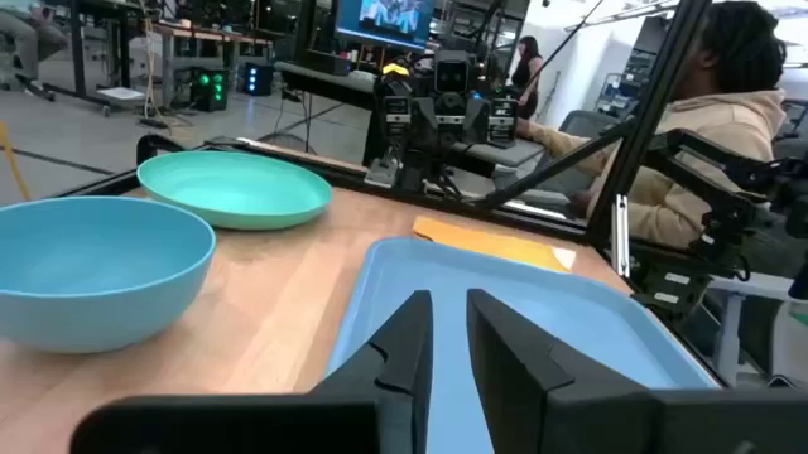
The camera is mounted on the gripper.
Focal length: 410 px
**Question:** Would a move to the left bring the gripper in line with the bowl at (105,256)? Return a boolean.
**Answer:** True

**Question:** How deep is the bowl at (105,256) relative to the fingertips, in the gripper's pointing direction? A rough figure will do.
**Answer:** 21 centimeters.

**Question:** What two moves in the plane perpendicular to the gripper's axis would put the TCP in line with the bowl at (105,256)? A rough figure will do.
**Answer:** Left: 26 centimeters, then down: 8 centimeters.

